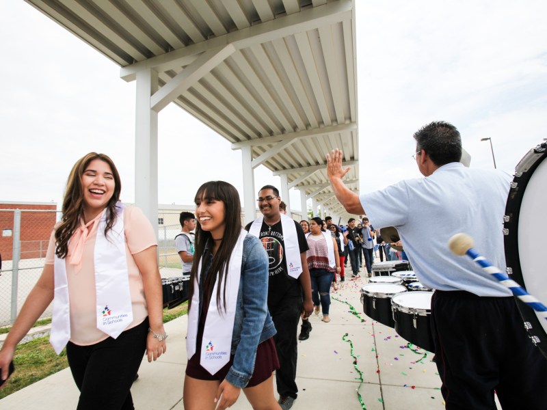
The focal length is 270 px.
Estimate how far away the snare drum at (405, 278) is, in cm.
416.0
